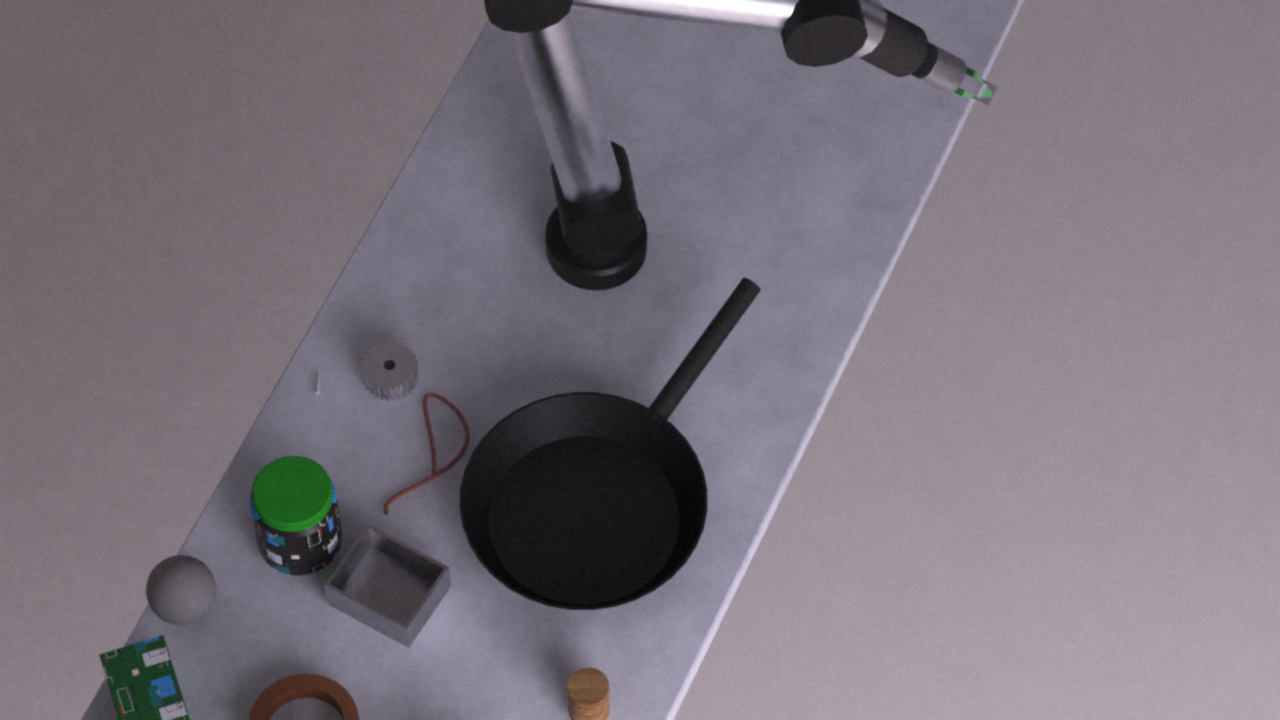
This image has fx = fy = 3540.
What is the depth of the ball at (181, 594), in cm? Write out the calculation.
Real span ≈ 6.5 cm
Edge pixels: (181, 555), (181, 624)
Span in pixels = 624 - 555 = 69 px
Distance from the camera = focal length × real span / span in pixels = 3540 × 6.5 / 69 = 333.5 cm
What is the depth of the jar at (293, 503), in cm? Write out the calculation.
Real span ≈ 12.0 cm
Edge pixels: (287, 456), (304, 574)
Span in pixels = √((304 - 287)² + (574 - 456)²) = 119 px
Distance from the camera = focal length × real span / span in pixels = 3540 × 12.0 / 119 = 357.0 cm
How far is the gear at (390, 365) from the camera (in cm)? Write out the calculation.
Real span ≈ 5.9 cm
Edge pixels: (390, 341), (390, 398)
Span in pixels = 398 - 341 = 57 px
Distance from the camera = focal length × real span / span in pixels = 3540 × 5.9 / 57 = 366.4 cm
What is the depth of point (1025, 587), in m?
4.10
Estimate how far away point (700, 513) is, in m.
3.42
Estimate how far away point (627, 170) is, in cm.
352.5
